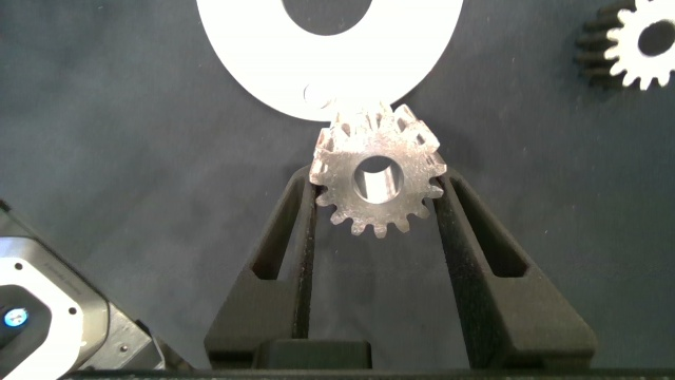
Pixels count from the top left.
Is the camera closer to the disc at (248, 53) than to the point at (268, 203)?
yep

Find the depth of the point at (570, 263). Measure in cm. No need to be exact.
21

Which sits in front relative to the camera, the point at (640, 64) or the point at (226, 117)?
point at (640, 64)

